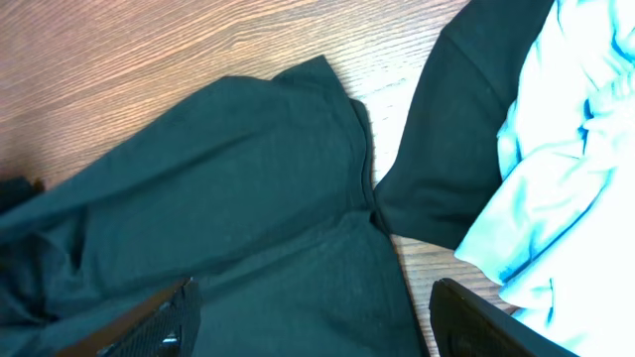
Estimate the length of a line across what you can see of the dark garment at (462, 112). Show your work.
True size ≈ 7.1 cm
Edge pixels: (414, 94), (499, 127)
Size in the image = sqrt((499 - 414)^2 + (127 - 94)^2) = 91 px
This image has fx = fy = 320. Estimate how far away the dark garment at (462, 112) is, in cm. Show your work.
Distance from the camera = focal length * true size / size in the image = 320 * 7.1 / 91 = 25.0 cm
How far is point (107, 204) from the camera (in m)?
0.368
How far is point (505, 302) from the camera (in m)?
0.251
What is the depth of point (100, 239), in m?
0.373
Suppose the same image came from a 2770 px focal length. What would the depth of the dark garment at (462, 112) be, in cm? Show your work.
Distance from the camera = focal length * true size / size in the image = 2770 * 7.1 / 91 = 216.1 cm
